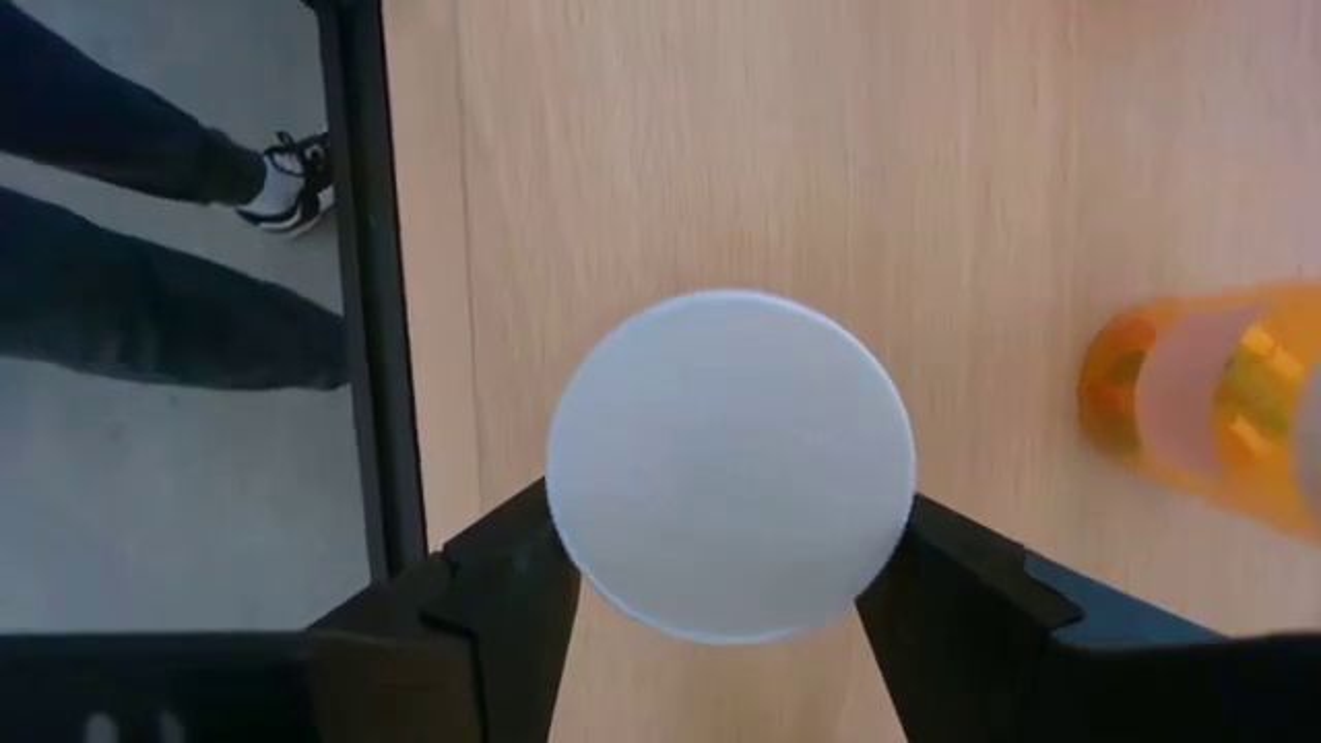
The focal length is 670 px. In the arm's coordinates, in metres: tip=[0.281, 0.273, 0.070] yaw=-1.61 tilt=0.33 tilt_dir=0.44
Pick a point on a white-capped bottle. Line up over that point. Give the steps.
White-capped bottle: pixel (733, 465)
Going straight down, the gripper lands at: (719, 490)
Error right in the picture ~ 0.004 m
Error up in the picture ~ 0.010 m
Picture right, in the arm's axes = (cos(yaw), sin(yaw)) = (cos(-1.61), sin(-1.61)) = (-0.039, -0.999)
Picture up, in the arm's axes = (-sin(yaw), cos(yaw)) = (0.999, -0.039)
Move = error right * picture right + error up * picture up = 0.004 * (-0.039, -0.999) + 0.010 * (0.999, -0.039) = (0.010, -0.004) m
New position = tip + move = (0.281, 0.273) + (0.010, -0.004) = (0.291, 0.269) m
Length of the move = sqrt(0.010**2 + (-0.004)**2) = 0.011 m
Lined up already (within 0.02 m)? 0.011 < 0.02, so yes
